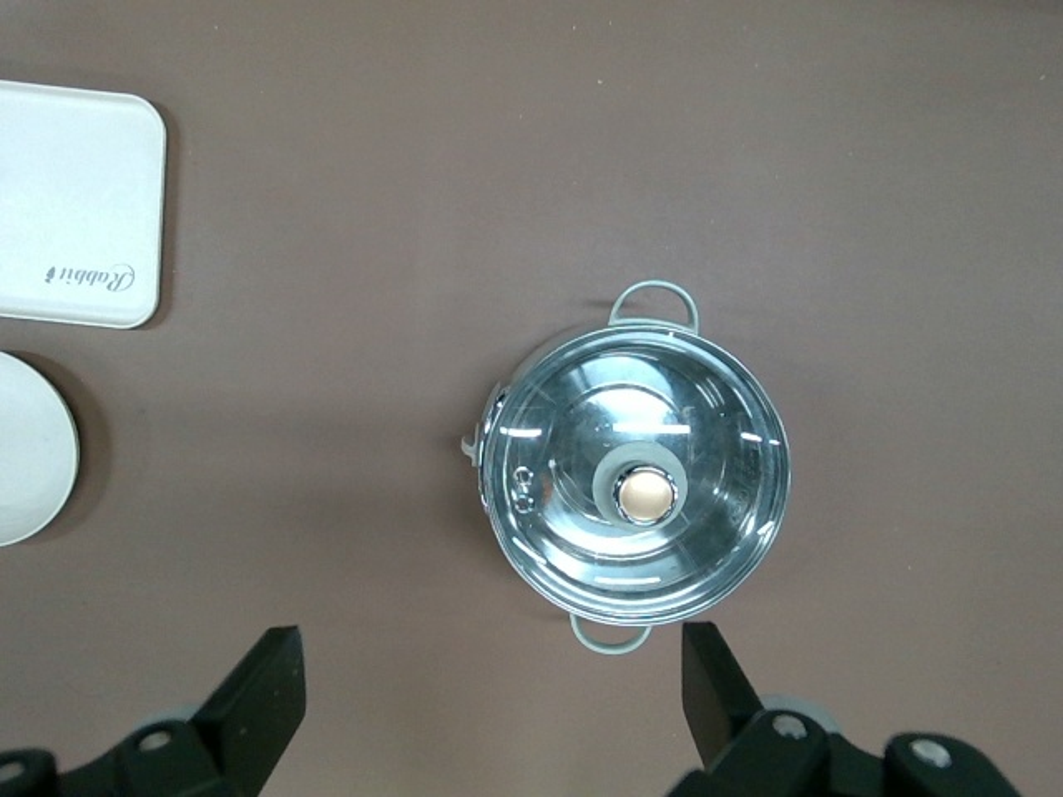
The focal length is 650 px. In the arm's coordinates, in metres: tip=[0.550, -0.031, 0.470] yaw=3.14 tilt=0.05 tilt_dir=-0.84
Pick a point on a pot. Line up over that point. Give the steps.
Pot: at (628, 452)
Going straight down, the gripper lands at: (534, 431)
Error right in the image ≈ 0.072 m
Error up in the image ≈ -0.003 m
Image right, in the arm's axes = (cos(yaw), sin(yaw)) = (cos(3.14), sin(3.14)) = (-1.000, 0.002)
Image up, in the arm's axes = (-sin(yaw), cos(yaw)) = (-0.002, -1.000)
Move = error right × image right + error up × image up = 0.072 × (-1.000, 0.002) + (-0.003) × (-0.002, -1.000) = (-0.072, 0.003) m
Target = tip + move = (0.550, -0.031) + (-0.072, 0.003) = (0.478, -0.028) m
Distance to move = √((-0.072)² + 0.003²) = 0.072 m
Already lined up (within 0.02 m)? 0.072 ≥ 0.02, so no
